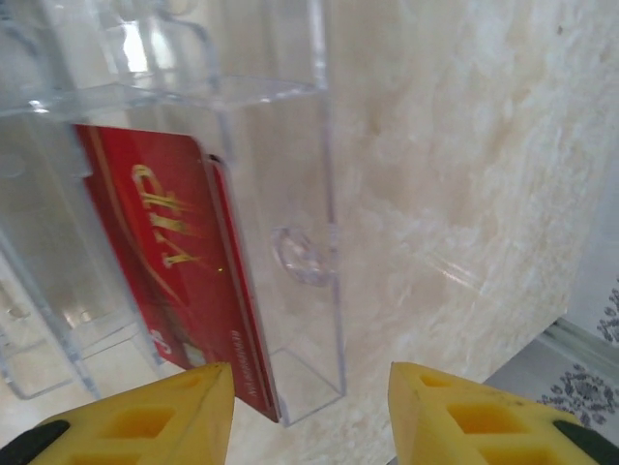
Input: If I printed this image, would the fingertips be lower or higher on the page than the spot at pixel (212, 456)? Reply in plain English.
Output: In the image, the fingertips appear higher than the spot at pixel (212, 456).
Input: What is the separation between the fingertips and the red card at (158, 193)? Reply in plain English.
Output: The separation between the fingertips and the red card at (158, 193) measures 6 cm.
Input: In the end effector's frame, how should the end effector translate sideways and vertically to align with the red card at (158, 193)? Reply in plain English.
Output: In the gripper frame, pointing the fingers straight at the red card at (158, 193) calls for a shift of 4 cm to the left and 4 cm up.
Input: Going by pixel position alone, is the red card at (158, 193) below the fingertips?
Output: No.
